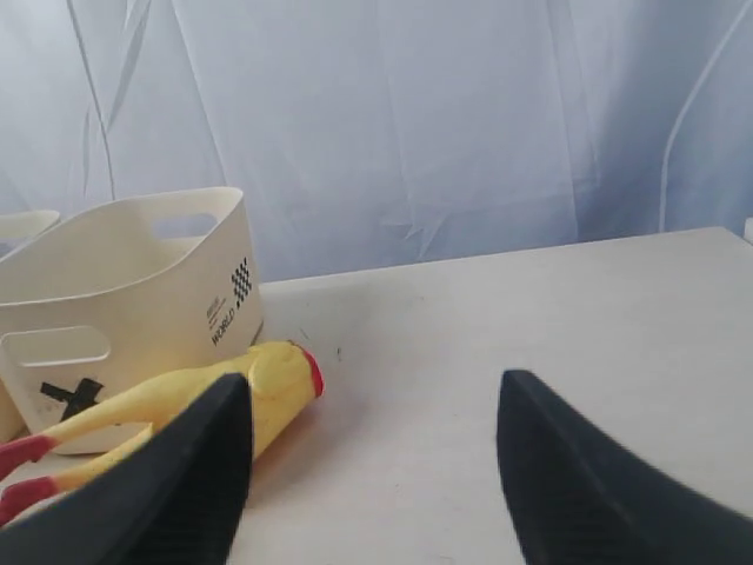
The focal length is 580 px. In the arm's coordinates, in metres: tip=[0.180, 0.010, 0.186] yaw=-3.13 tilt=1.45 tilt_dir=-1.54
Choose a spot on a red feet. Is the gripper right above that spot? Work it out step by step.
Red feet: pixel (32, 447)
Spot straight below the gripper: below the image
Error right in the image ≈ -0.228 m
Error up in the image ≈ 0.172 m
Image right, in the arm's axes = (cos(yaw), sin(yaw)) = (cos(-3.13), sin(-3.13)) = (-1.000, -0.012)
Image up, in the arm's axes = (-sin(yaw), cos(yaw)) = (0.012, -1.000)
Move = error right × image right + error up × image up = -0.228 × (-1.000, -0.012) + 0.172 × (0.012, -1.000) = (0.230, -0.169) m
Target = tip + move = (0.180, 0.010) + (0.230, -0.169) = (0.410, -0.159) m
Distance to move = √(0.230² + (-0.169)²) = 0.285 m
Lined up (within 0.02 m)? 0.285 ≥ 0.02, so no
